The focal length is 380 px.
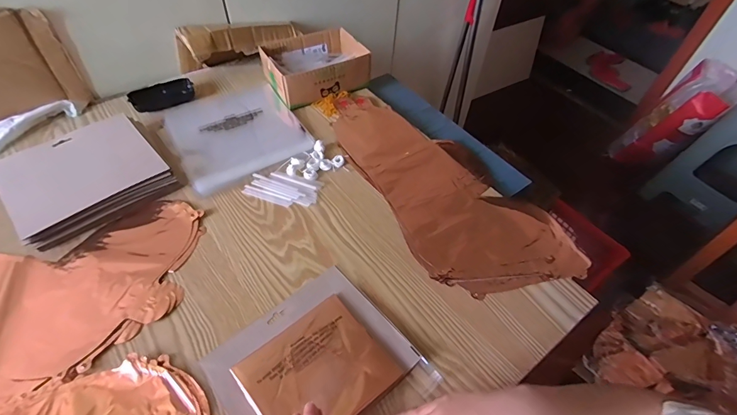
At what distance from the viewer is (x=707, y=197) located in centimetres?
168.2

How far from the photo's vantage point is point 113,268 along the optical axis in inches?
19.49

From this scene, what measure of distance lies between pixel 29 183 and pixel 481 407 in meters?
0.637

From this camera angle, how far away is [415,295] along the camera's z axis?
49.3 centimetres

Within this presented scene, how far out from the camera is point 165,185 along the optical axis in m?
0.566

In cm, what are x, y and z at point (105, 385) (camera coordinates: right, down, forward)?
(-28.1, 19.0, 40.3)

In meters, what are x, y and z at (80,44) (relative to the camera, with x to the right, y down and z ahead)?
(-0.499, -0.281, 0.652)

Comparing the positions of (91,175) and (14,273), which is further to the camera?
(91,175)

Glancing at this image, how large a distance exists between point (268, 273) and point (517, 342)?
0.328 meters

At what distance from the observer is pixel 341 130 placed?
68.0 cm

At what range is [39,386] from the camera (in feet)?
1.321

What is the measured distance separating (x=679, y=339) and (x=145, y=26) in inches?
49.61

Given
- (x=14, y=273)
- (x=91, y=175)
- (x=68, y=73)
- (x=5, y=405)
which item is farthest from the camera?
(x=68, y=73)

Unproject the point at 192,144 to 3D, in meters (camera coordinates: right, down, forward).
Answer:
(-0.299, -0.106, 0.641)

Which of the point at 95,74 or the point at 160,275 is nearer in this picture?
the point at 160,275

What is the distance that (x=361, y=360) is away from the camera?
422mm

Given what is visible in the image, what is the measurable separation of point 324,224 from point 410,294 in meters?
0.162

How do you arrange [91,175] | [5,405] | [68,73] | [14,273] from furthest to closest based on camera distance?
[68,73]
[91,175]
[14,273]
[5,405]

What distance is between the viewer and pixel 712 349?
0.806m

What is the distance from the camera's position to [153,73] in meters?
0.761

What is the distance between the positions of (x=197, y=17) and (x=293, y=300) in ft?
2.036

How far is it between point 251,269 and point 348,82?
42.5 centimetres

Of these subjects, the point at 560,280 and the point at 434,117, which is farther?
the point at 434,117
